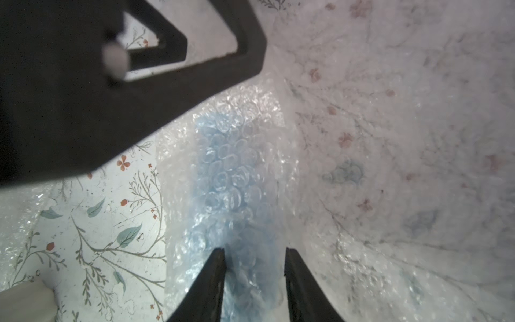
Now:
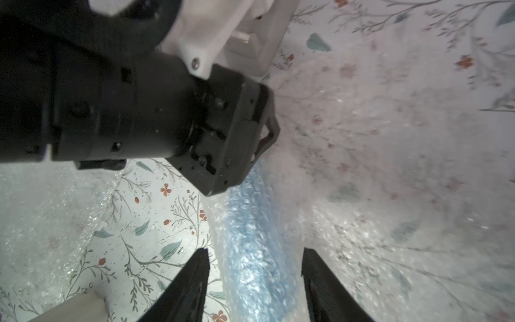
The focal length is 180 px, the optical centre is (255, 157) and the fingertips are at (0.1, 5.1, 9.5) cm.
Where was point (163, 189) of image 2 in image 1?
[120, 162]
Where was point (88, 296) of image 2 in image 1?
[35, 285]
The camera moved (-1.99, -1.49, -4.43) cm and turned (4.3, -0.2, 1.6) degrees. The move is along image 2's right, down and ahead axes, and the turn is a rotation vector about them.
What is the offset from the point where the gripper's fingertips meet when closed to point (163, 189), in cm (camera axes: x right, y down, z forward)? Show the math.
Same point in image 1: (120, 162)
Lens distortion: small
Corrected for the turn = (120, 162) rotated by (-4.3, 0.2, -1.6) degrees = (121, 179)
Disparity in x = 121 - 163 = -42 px
Pixels from centre = 121 - 255 = -134 px
Depth = (focal length * move right - pixels from centre * move ahead) / disparity = (180 * (-1.99) - (-134) * (-4.43)) / (-42) = (-358.2 - 593.62) / (-42) = -951.82 / (-42) = 22.7 cm
Right of the camera ≈ -11.7 cm
Down from the camera ≈ 3.7 cm
Offset = (right, down, depth) - fingertips = (-11.7, 3.7, 22.7) - (0.1, 5.1, 9.5) = (-11.8, -1.4, 13.2) cm
Between the fingers? no
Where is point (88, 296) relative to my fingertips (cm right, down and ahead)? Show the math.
Same point in image 1: (35, 285)
Lens distortion: small
Corrected for the turn = (35, 285) rotated by (-4.3, 0.2, -1.6) degrees = (27, 313)
Disparity in x = 27 - 88 = -61 px
Pixels from centre = 27 - 255 = -228 px
Depth = (focal length * move right - pixels from centre * move ahead) / disparity = (180 * (-1.99) - (-228) * (-4.43)) / (-61) = (-358.2 - 1010.04) / (-61) = -1368.24 / (-61) = 22.4 cm
Right of the camera ≈ -20.8 cm
Down from the camera ≈ 16.1 cm
Offset = (right, down, depth) - fingertips = (-20.8, 16.1, 22.4) - (0.1, 5.1, 9.5) = (-20.9, 11.0, 12.9) cm
Between the fingers? no
